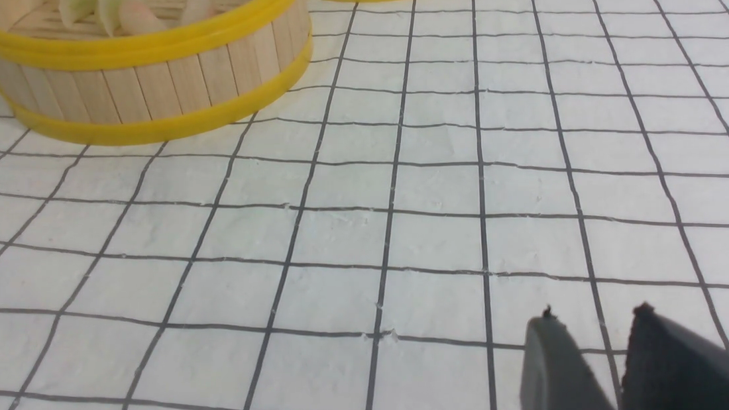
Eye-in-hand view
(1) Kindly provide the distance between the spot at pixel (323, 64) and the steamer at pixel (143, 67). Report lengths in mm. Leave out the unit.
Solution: 137
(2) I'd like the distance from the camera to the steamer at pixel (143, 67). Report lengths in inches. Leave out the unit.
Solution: 13.7
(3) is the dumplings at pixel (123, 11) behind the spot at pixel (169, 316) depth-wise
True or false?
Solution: True
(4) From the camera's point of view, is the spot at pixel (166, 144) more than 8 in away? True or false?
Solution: True
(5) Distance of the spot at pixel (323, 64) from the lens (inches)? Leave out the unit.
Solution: 17.4
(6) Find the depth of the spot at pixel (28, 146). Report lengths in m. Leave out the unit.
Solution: 0.382
